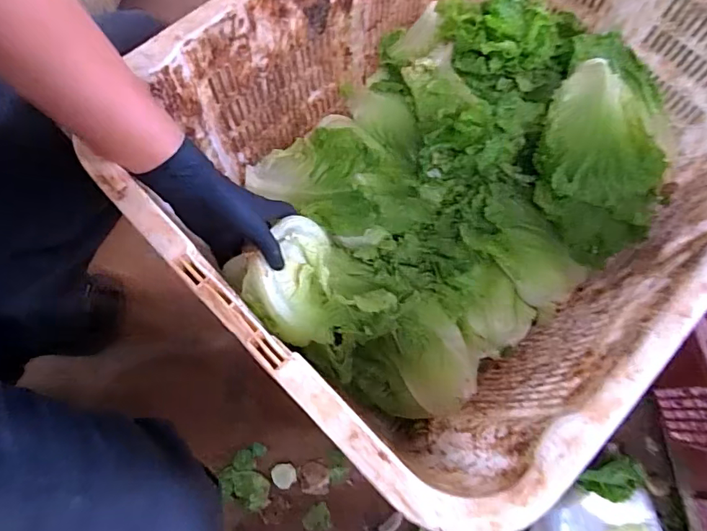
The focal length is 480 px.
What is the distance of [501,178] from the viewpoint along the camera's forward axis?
2.026 feet

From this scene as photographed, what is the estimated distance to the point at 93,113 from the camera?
0.336 m

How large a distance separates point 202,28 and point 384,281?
32.9 centimetres

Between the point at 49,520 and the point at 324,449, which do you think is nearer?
the point at 49,520

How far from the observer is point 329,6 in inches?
20.95

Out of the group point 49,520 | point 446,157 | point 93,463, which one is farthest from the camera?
point 446,157

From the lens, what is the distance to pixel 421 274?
0.626 meters

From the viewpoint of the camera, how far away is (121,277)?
72.9cm

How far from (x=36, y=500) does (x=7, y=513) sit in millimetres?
16

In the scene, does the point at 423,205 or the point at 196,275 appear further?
the point at 423,205

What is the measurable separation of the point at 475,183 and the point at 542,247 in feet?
0.389

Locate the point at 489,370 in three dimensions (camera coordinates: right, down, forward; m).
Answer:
(0.191, 0.148, 0.669)

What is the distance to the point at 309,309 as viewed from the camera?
19.92 inches

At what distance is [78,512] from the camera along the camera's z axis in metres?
0.310

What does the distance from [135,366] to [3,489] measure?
1.223 feet

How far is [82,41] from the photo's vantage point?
0.301 metres

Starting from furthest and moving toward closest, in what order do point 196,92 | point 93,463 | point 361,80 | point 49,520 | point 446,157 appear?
point 361,80
point 446,157
point 196,92
point 93,463
point 49,520

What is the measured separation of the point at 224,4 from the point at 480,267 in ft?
1.416

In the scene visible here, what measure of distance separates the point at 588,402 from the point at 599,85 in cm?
43.1

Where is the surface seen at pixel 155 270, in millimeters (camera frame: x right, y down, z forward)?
(-307, 7, 741)

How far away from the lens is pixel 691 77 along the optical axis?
66.1 cm

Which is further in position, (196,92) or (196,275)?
(196,92)

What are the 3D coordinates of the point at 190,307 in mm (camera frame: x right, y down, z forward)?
(-248, 65, 726)
